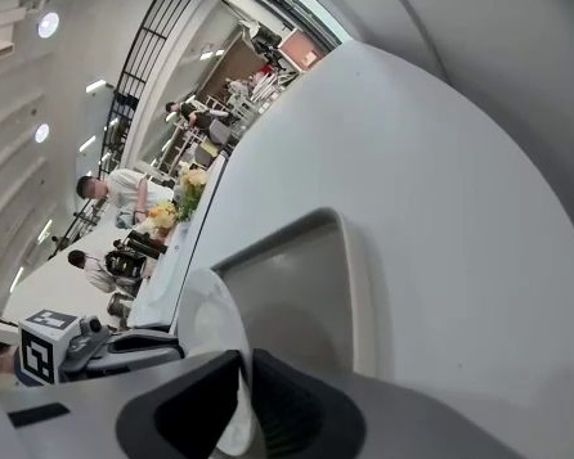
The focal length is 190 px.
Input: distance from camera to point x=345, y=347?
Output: It's about 4.6 in away.
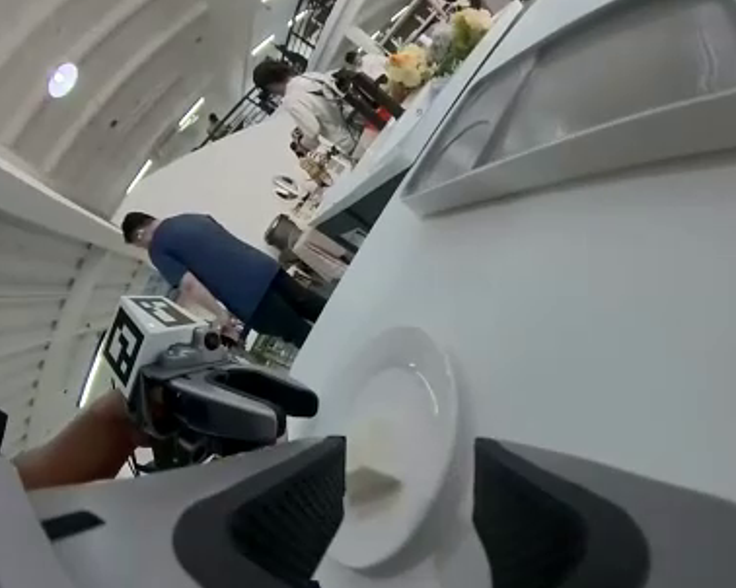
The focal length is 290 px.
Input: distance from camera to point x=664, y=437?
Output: It's about 2.3 in away.
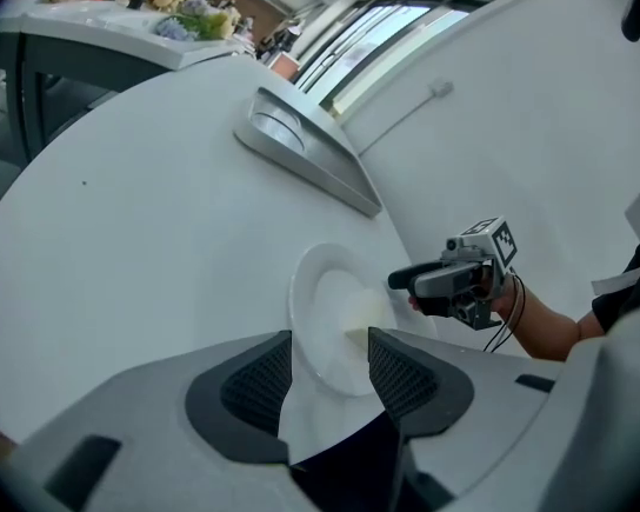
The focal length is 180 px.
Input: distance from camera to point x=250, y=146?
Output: It's about 7.2 in away.
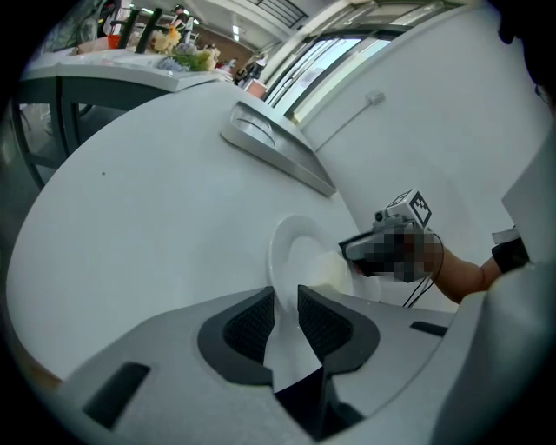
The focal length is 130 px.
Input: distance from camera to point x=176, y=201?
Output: It's about 3.9 in away.
